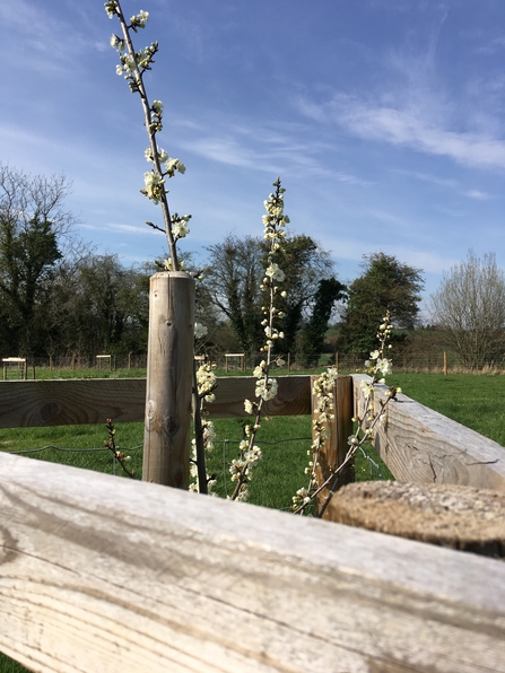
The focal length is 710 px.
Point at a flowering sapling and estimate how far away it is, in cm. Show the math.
Position in the image: (272, 334)
Edge pixels: (243, 499), (279, 178)
Apparent size = √((279 − 243)² + (499 − 178)²) = 323 px
Physical size ≈ 66.8 cm
Depth = focal length × physical size / apparent size = 710 × 66.8 / 323 = 146.8 cm
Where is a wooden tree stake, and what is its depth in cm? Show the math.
Position in the image: (170, 379)
Edge pixels: (165, 483), (172, 273)
Apparent size = √((172 − 165)² + (483 − 273)²) = 210 px
Physical size ≈ 34.1 cm
Depth = focal length × physical size / apparent size = 710 × 34.1 / 210 = 115.3 cm
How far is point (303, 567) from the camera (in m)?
0.684
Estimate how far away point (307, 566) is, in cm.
68.4
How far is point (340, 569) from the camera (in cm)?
67.6
